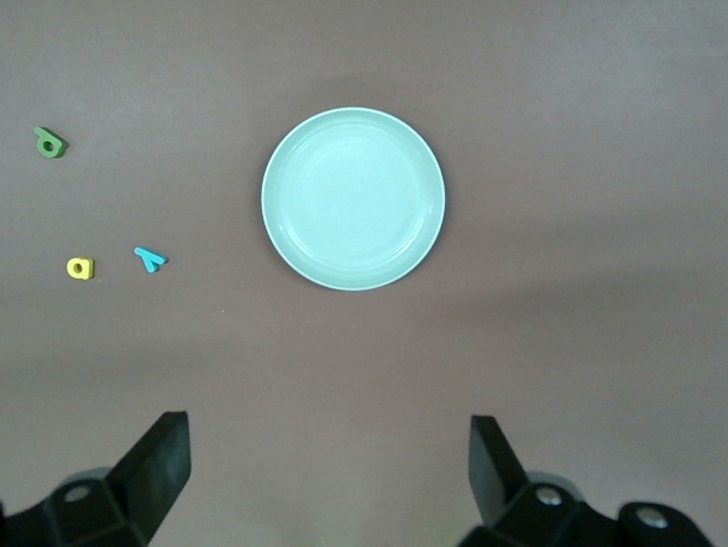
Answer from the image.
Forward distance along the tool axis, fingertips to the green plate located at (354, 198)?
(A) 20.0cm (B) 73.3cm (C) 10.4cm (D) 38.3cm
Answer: D
